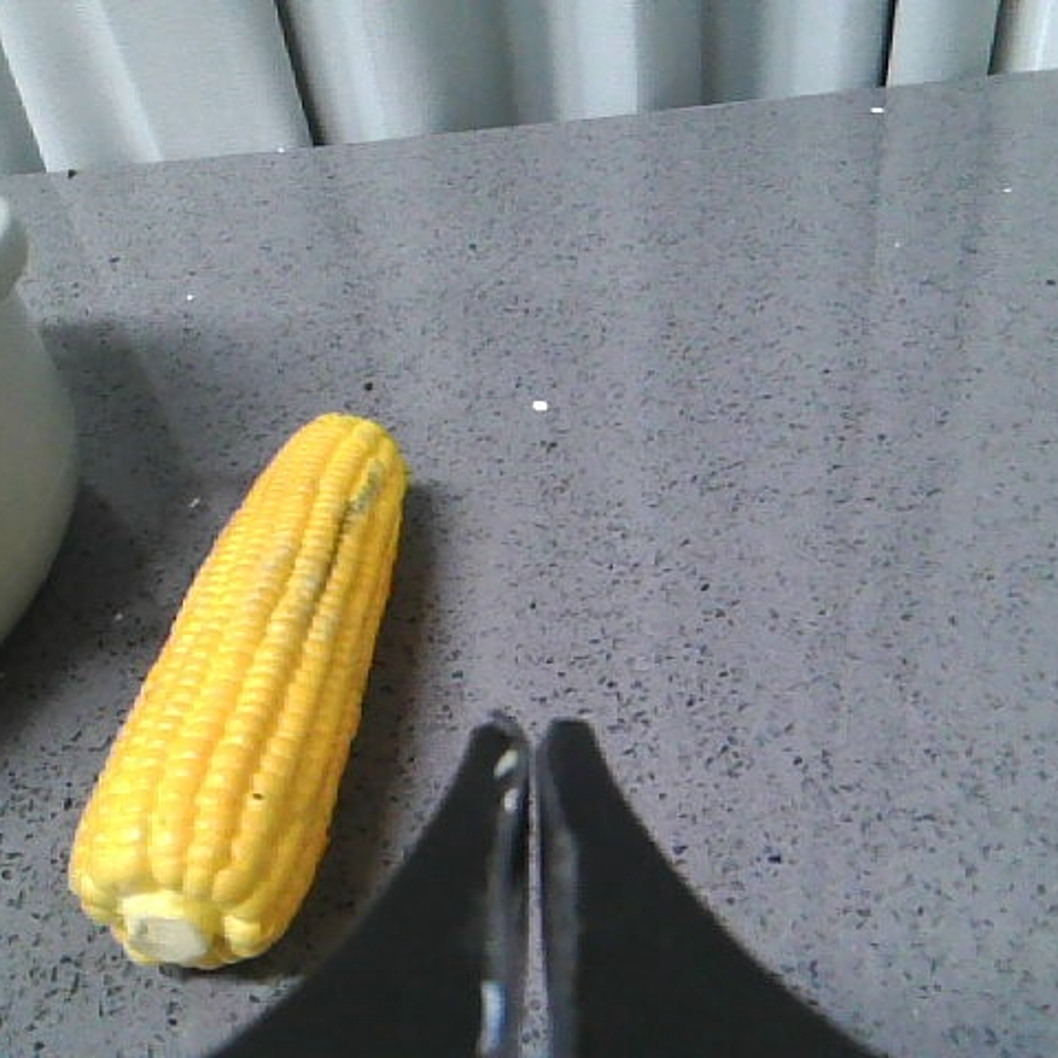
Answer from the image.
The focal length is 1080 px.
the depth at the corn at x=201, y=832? roughly 20.5 cm
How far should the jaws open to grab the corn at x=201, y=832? roughly 4.5 cm
